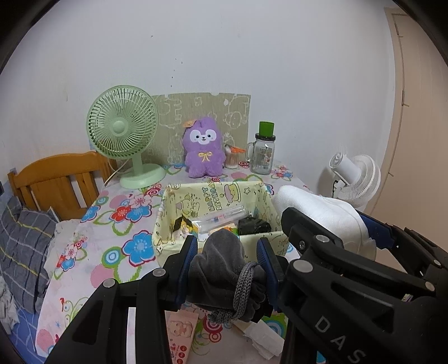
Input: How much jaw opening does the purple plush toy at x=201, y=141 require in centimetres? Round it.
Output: 12 centimetres
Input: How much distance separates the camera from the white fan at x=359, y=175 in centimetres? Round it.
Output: 63 centimetres
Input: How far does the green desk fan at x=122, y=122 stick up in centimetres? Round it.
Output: 30 centimetres
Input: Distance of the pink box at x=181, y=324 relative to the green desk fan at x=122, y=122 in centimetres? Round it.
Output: 45 centimetres
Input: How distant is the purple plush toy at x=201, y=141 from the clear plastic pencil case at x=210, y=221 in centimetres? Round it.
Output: 32 centimetres
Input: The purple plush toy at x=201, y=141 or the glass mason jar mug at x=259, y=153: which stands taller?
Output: the purple plush toy
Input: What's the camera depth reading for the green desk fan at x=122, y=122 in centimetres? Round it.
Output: 35 centimetres
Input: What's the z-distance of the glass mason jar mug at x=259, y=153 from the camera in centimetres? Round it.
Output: 58 centimetres
